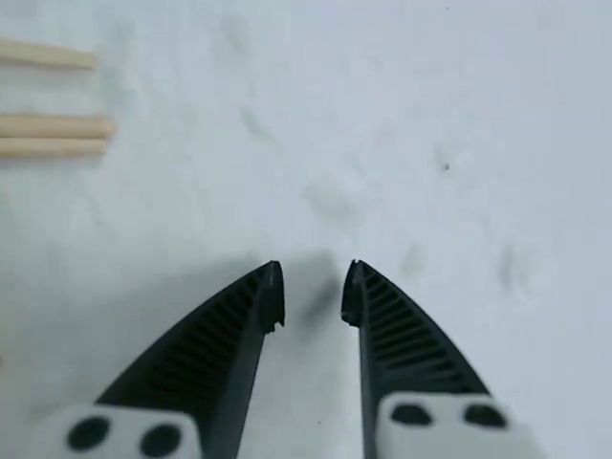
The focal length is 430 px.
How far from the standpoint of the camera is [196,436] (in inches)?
2.91

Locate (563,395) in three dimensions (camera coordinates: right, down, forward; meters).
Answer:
(0.100, 0.067, 0.174)

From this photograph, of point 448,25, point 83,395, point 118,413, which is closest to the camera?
point 118,413

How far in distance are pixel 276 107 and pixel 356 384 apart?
0.332 ft

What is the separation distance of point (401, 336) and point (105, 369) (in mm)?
88

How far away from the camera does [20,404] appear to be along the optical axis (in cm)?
12.0

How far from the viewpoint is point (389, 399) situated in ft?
0.26

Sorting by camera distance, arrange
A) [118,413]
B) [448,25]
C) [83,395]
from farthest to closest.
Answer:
[448,25]
[83,395]
[118,413]

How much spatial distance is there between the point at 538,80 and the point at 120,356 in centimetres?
19.0

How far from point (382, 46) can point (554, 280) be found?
0.12 metres

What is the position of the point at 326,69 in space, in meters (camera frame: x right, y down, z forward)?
(0.004, -0.059, 0.158)

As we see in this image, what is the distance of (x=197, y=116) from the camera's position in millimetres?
143

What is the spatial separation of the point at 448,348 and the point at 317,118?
0.09m

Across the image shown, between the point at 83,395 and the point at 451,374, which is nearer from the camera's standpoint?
the point at 451,374

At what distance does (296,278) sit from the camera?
0.15 meters

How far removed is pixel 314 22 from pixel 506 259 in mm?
118

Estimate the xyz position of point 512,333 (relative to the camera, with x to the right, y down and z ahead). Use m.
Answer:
(0.078, 0.041, 0.171)

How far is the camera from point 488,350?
0.549 ft

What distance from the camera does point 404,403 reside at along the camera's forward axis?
0.259 feet

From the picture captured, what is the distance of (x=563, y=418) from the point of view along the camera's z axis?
0.17 m

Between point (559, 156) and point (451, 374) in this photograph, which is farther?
point (559, 156)

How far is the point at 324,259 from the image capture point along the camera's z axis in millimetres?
152

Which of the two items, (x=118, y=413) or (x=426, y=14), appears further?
(x=426, y=14)
